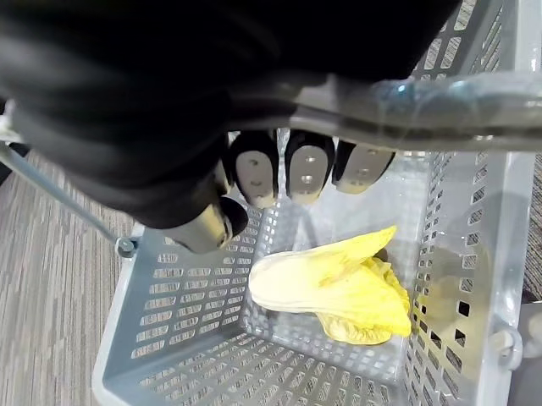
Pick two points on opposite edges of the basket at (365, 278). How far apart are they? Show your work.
Physical span ≈ 25.7 cm
Endpoints: (119, 278), (522, 278)
Apparent span = 522 - 119 = 403 px
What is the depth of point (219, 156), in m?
0.072
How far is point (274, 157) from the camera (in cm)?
9.0
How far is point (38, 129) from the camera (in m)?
0.050
